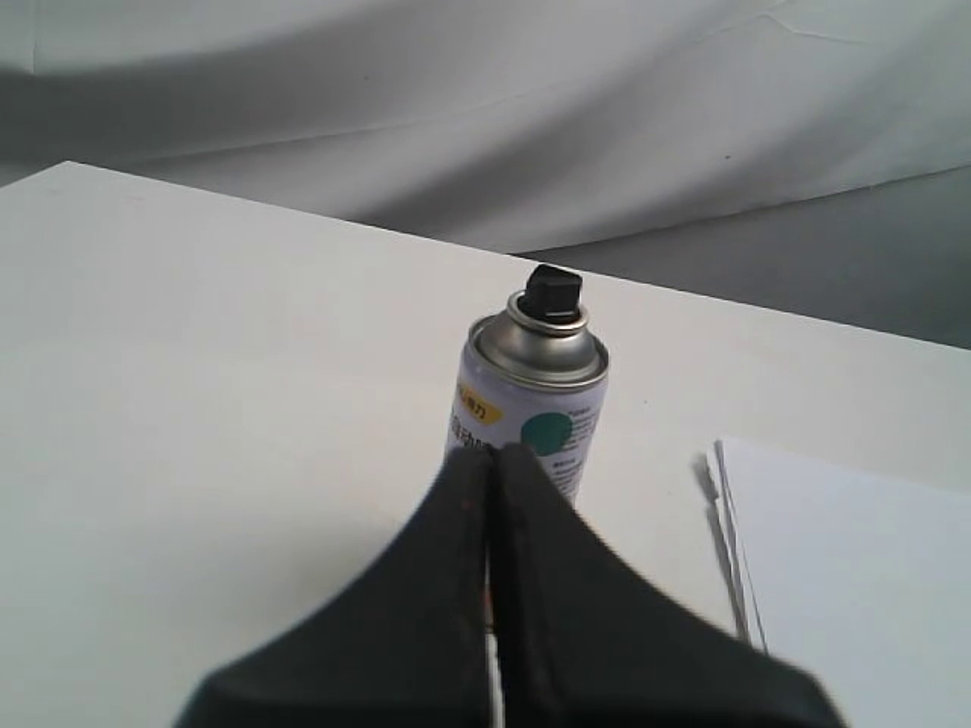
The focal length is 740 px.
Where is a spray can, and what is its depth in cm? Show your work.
Position in the image: (534, 399)
Endpoints: (462, 356), (605, 396)
Size in pixels = sqrt((605 - 462)^2 + (396 - 356)^2) = 148 px
Actual size: about 5.7 cm
Distance = focal length * actual size / size in pixels = 740 * 5.7 / 148 = 28.5 cm
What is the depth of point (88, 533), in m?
0.35
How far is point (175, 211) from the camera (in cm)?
67.9
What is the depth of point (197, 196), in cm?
71.7
